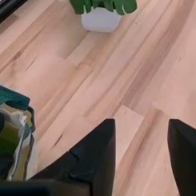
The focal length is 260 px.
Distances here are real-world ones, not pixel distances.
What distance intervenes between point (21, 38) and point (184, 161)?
418mm

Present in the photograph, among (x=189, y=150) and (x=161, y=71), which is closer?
(x=189, y=150)

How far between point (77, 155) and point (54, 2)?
47.3 cm

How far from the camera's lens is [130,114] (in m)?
0.409

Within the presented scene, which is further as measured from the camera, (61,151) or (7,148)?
(61,151)

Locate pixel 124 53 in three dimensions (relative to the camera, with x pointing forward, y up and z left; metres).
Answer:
(0.461, 0.079, -0.048)

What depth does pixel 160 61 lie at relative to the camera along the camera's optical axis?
46.3cm

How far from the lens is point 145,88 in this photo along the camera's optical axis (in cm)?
43.4

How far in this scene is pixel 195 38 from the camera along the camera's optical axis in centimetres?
49.9

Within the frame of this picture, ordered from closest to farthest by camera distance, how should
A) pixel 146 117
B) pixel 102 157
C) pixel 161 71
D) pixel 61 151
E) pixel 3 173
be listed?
1. pixel 102 157
2. pixel 3 173
3. pixel 61 151
4. pixel 146 117
5. pixel 161 71

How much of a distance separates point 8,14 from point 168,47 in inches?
11.68

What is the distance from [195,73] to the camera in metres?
0.461

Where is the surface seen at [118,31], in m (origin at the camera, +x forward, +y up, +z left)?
(0.483, 0.125, -0.038)

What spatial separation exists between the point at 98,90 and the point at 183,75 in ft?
0.525

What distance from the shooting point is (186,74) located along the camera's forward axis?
1.500 ft

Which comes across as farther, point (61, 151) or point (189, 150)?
point (61, 151)

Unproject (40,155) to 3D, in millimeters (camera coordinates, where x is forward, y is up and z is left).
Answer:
(366, -79, 78)

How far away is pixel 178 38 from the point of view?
494 millimetres

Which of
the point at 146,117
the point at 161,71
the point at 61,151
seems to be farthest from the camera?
the point at 161,71

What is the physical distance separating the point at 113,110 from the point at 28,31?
0.674 ft

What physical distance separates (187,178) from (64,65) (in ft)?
1.221

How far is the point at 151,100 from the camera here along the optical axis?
16.73 inches

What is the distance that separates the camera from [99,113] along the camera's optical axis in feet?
1.329
